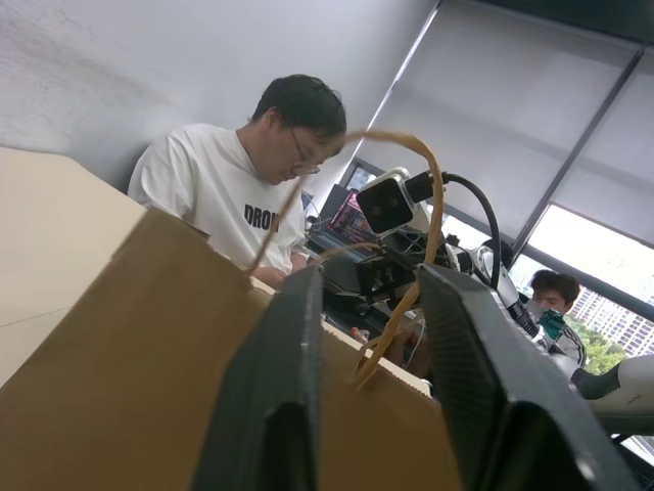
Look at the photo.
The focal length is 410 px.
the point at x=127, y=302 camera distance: 17.1 cm.
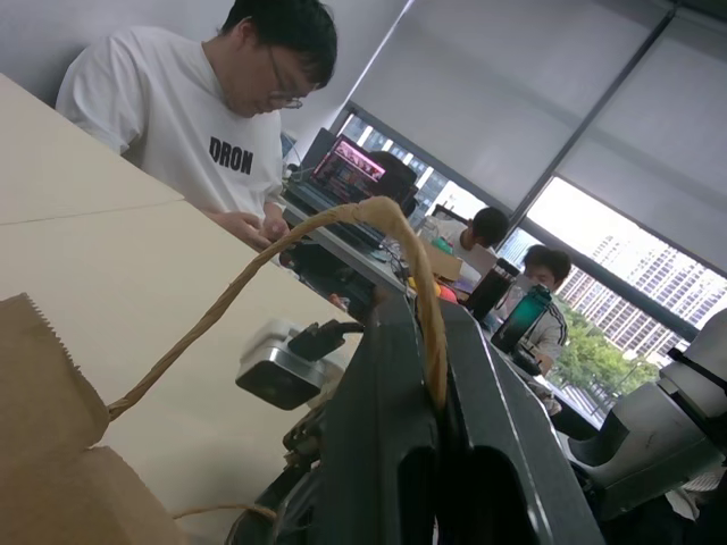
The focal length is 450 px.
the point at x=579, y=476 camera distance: 32.1 cm.
